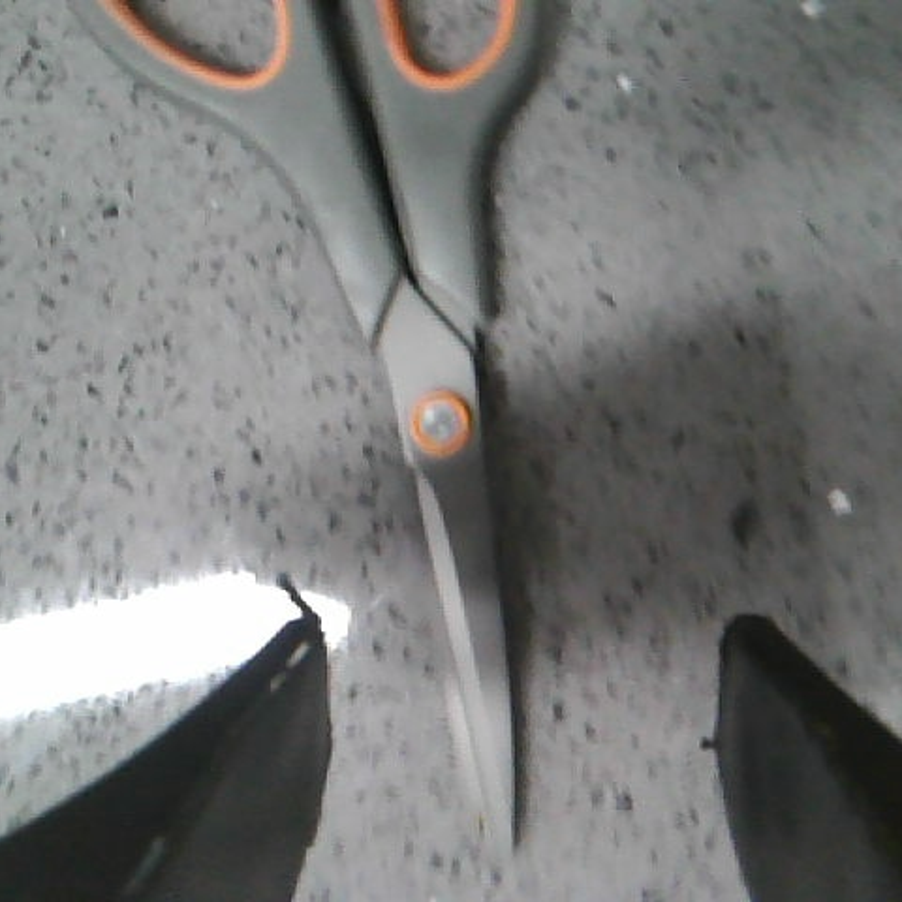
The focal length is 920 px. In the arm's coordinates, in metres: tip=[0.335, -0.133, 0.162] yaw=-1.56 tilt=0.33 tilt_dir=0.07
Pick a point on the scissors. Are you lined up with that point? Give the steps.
Scissors: at (436, 421)
Spot straight below the gripper: (541, 592)
Error right in the picture ≈ -0.018 m
Error up in the picture ≈ 0.032 m
Picture right, in the arm's axes = (cos(yaw), sin(yaw)) = (cos(-1.56), sin(-1.56)) = (0.011, -1.000)
Picture up, in the arm's axes = (-sin(yaw), cos(yaw)) = (1.000, 0.011)
Move = error right × picture right + error up × picture up = -0.018 × (0.011, -1.000) + 0.032 × (1.000, 0.011) = (0.032, 0.018) m
New position = tip + move = (0.335, -0.133) + (0.032, 0.018) = (0.367, -0.115) m
Distance to move = √(0.032² + 0.018²) = 0.037 m
Lined up (within 0.02 m)? 0.037 ≥ 0.02, so no
